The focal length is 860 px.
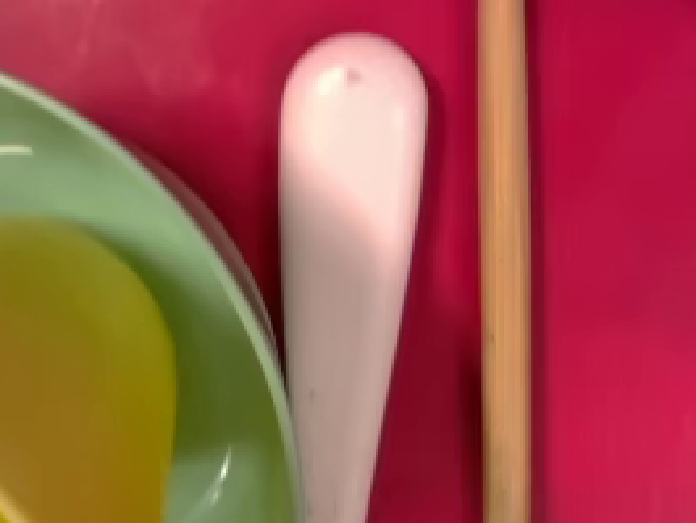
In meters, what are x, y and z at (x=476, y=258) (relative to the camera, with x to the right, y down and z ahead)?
(0.020, 0.000, 0.146)

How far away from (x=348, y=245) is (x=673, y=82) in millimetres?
51

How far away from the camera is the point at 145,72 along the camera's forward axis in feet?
0.475

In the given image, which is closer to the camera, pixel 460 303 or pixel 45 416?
pixel 45 416

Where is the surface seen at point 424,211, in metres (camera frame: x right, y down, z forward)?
(0.011, -0.008, 0.145)

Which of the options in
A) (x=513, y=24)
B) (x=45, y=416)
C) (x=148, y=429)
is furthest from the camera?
(x=513, y=24)

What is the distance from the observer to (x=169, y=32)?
0.469 ft

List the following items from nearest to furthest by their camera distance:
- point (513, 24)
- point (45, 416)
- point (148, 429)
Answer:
point (45, 416), point (148, 429), point (513, 24)

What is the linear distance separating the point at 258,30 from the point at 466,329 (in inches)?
2.36

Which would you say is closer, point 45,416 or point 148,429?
point 45,416

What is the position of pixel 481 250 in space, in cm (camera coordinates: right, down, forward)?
(2.0, -0.1, 14.2)

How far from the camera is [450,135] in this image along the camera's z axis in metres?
0.142

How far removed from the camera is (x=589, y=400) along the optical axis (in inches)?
5.87

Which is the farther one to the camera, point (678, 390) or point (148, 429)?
point (678, 390)

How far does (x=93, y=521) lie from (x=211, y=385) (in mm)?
71

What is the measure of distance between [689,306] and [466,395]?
0.036 metres

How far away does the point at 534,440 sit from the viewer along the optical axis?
0.152 metres

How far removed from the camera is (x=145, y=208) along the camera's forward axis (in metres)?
0.141

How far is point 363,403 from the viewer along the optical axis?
0.147m

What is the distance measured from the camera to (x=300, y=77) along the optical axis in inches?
5.34

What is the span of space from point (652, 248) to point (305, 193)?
53 mm

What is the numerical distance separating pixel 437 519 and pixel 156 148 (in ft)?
0.270

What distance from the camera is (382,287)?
14.1 centimetres
